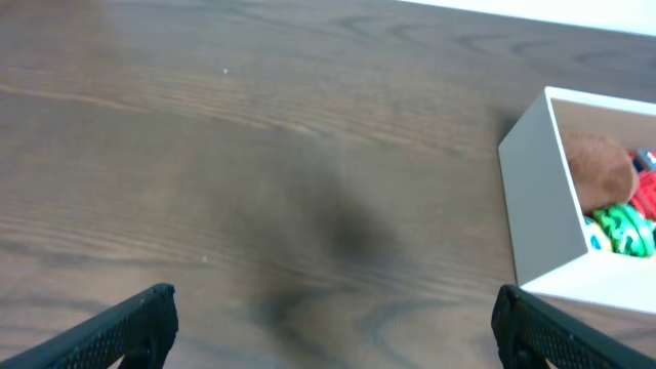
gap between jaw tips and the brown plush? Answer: Around 34.2 cm.
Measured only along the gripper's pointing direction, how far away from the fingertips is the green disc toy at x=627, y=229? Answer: Around 17.3 cm.
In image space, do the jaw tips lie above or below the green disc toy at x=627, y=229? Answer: Below.
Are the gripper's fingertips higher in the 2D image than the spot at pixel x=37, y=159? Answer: No.
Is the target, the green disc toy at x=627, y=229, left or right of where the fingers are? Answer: Right.
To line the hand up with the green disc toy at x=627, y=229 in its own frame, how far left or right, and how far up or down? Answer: Right 26.2 cm and down 9.0 cm.
